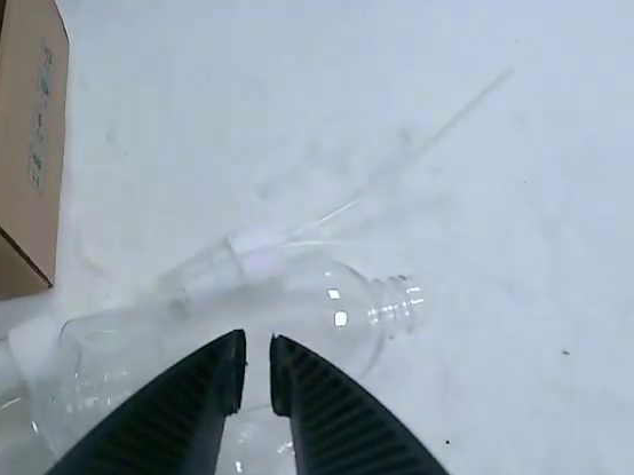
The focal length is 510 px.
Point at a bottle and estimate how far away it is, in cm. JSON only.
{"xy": [309, 298], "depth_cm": 20.4}
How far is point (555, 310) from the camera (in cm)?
19.8
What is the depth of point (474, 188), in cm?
22.9
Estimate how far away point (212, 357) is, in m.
0.126
